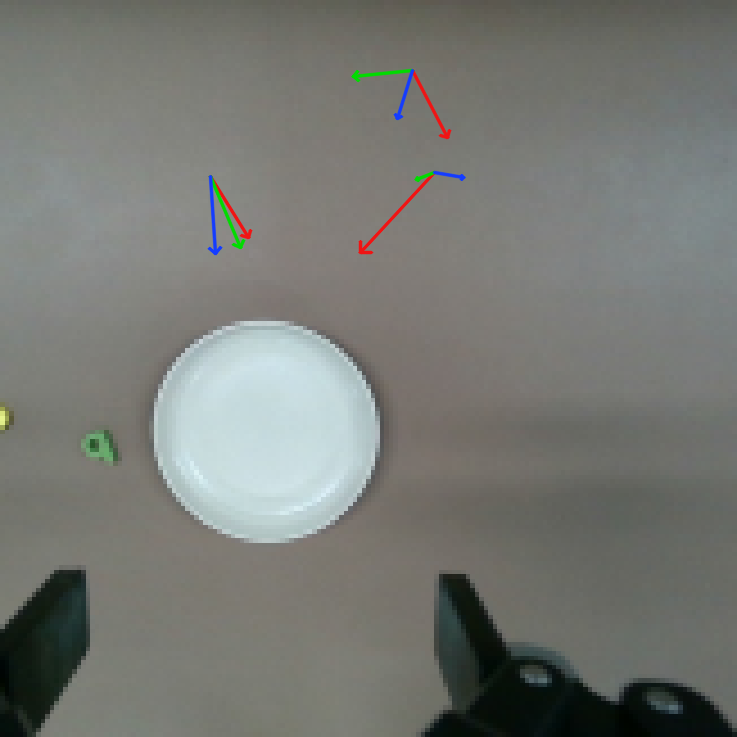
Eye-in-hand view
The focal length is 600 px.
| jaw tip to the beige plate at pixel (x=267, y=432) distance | 37.8 centimetres |
